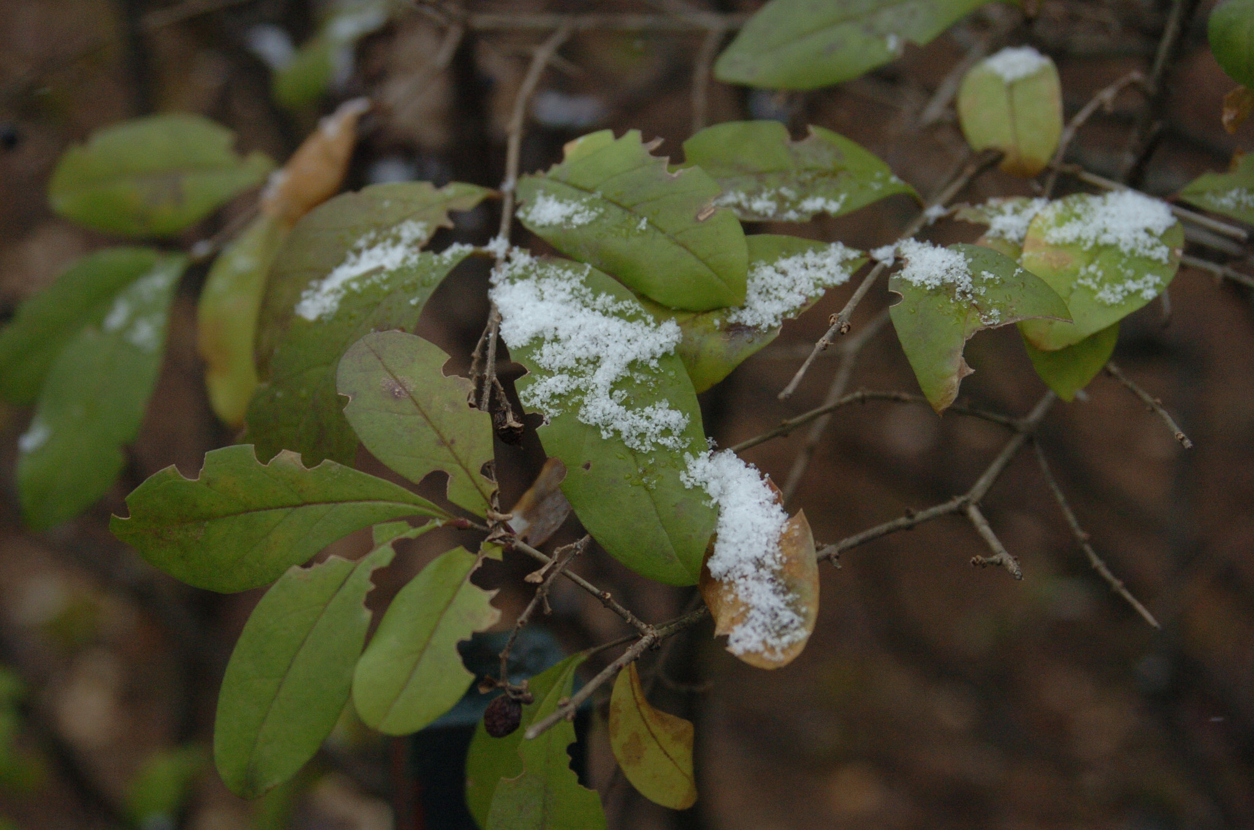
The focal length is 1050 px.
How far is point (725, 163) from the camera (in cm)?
14.4
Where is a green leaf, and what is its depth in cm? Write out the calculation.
Pixel: (255, 516)
Edge pixels: (114, 534), (443, 512)
Span in pixels = sqrt((443 - 114)^2 + (534 - 512)^2) = 330 px
Real span ≈ 3.8 cm
Depth = focal length * real span / span in pixels = 1050 * 3.8 / 330 = 12.1 cm
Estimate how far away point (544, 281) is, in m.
0.133
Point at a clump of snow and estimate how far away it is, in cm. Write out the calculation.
Pixel: (747, 553)
Edge pixels: (720, 453), (777, 656)
Span in pixels = sqrt((777 - 720)^2 + (656 - 453)^2) = 211 px
Real span ≈ 2.4 cm
Depth = focal length * real span / span in pixels = 1050 * 2.4 / 211 = 11.9 cm
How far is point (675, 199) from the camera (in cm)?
13.1
